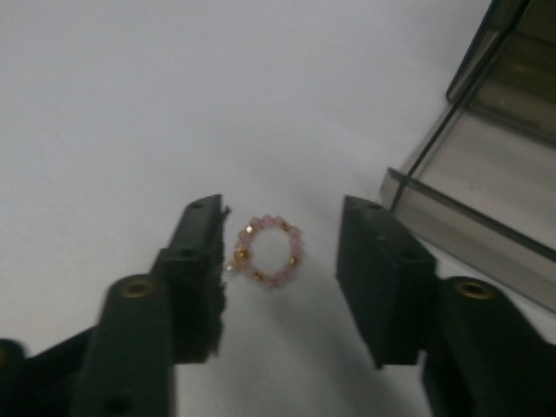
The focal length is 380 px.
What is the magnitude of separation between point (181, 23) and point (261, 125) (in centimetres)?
9.6

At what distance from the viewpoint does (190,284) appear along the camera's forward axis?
0.241ft

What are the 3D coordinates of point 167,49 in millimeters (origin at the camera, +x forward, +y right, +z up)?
(206, -62, 89)

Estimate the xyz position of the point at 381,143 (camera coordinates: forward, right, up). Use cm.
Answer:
(16.7, 4.4, 2.8)

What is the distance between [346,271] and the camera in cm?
10.1

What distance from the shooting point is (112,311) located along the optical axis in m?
0.06

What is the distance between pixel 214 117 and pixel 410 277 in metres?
0.13

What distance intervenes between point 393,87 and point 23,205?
0.586 feet

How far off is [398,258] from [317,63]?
14.5cm

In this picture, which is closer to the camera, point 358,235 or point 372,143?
point 358,235

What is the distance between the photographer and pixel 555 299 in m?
0.12

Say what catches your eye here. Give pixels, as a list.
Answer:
- smoky clear box (503, 209)

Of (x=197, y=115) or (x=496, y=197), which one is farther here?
(x=197, y=115)

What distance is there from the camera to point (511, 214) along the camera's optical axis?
148 millimetres

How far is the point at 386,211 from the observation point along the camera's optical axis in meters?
0.09

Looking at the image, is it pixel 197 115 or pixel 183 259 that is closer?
pixel 183 259

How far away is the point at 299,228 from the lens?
0.488 ft

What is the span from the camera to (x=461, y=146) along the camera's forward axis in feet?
0.54
